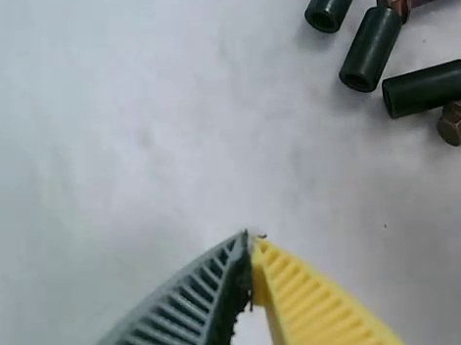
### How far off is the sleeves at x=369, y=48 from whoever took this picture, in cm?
The sleeves at x=369, y=48 sits about 17.9 cm away.

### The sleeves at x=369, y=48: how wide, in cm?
Somewhere near 1.6 cm.

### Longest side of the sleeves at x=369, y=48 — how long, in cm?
Probably 3.5 cm.

